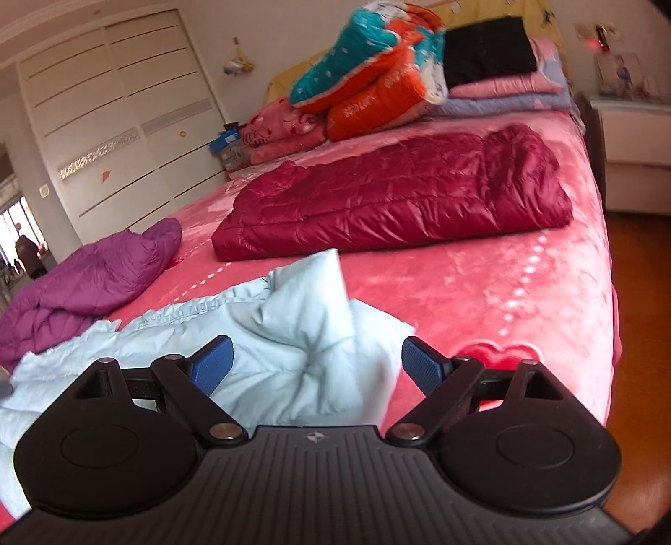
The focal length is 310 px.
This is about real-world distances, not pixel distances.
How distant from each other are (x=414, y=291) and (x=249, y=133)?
69.98 inches

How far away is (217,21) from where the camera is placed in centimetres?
190.7

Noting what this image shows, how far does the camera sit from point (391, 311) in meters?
0.260

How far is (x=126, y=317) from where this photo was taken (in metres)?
0.441

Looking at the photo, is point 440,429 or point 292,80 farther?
point 292,80

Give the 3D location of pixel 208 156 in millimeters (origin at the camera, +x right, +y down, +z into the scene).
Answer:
(-1076, -1048, 2602)

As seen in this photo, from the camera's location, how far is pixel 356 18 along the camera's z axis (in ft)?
2.630

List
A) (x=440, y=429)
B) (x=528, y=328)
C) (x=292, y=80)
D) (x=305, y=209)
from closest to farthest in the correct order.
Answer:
(x=440, y=429), (x=528, y=328), (x=305, y=209), (x=292, y=80)

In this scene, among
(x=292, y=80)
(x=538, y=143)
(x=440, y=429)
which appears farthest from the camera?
(x=292, y=80)

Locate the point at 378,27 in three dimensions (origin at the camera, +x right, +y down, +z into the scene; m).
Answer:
(0.184, -0.828, 0.817)

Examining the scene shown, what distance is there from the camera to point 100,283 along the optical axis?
44.2 cm

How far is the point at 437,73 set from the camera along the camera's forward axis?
36.44 inches

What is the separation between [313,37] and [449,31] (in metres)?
1.034

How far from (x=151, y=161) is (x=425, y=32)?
226.2cm

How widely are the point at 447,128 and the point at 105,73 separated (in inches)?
106.35

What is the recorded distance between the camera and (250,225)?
0.439 meters

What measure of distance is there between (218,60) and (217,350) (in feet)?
9.759

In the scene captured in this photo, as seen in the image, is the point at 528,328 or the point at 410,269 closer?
the point at 528,328

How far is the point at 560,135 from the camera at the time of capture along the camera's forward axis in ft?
1.748

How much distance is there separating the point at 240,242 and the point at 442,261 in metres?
0.285

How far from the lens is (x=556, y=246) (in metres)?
0.240

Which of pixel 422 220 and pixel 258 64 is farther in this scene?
pixel 258 64

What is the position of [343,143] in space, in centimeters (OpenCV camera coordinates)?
(7.4, -51.5, 120.1)
